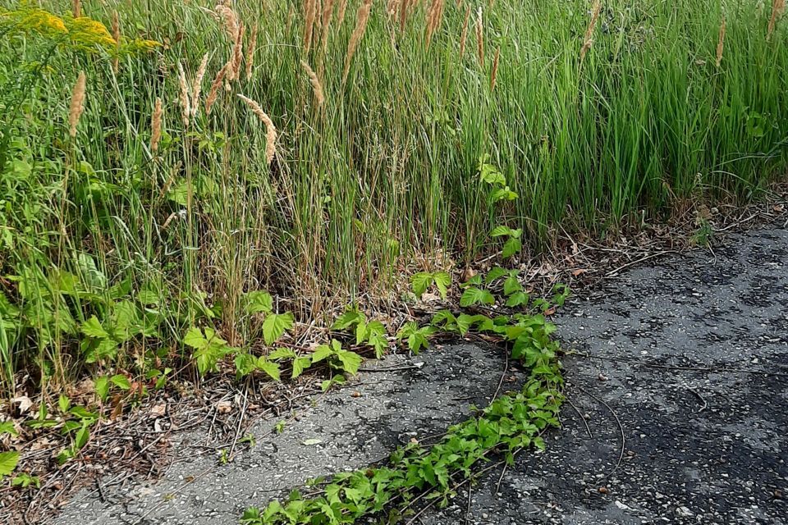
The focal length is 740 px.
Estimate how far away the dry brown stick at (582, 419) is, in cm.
254.7
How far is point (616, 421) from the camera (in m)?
2.465
